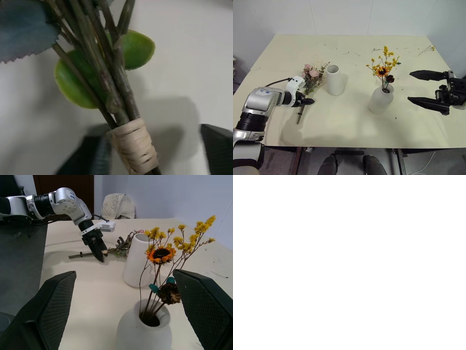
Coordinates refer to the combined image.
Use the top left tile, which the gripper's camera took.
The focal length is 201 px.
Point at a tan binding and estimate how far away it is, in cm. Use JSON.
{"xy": [135, 146], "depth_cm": 8.6}
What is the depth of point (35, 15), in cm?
8.1
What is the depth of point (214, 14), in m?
0.12
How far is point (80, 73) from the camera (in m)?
0.09
